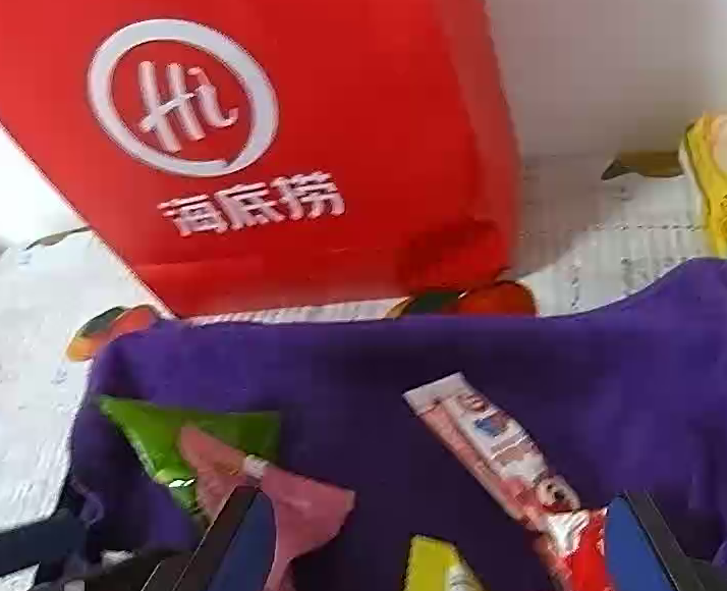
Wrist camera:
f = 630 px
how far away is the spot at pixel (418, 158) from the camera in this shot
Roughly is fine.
26 cm

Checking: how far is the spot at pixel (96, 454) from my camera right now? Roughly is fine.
31 cm

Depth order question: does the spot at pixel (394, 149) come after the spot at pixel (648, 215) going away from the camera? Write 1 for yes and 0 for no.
0

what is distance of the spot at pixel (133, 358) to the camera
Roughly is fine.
35 cm

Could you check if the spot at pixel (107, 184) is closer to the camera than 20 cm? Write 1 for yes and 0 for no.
0

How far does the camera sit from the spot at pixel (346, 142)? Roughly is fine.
25 cm

